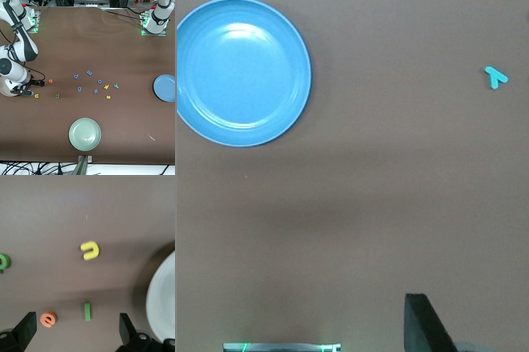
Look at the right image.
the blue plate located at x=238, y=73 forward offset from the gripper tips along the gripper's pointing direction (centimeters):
41.8
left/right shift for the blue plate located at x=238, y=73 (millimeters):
left 87
